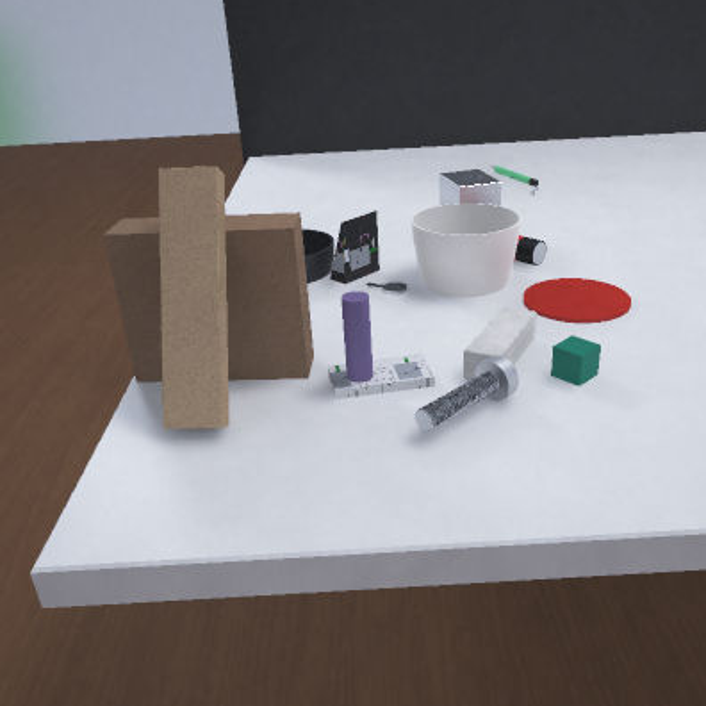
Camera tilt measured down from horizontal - 27°
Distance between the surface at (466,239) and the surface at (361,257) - 0.127 m
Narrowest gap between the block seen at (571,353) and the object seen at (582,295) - 0.076 m
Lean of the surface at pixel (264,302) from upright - 0°
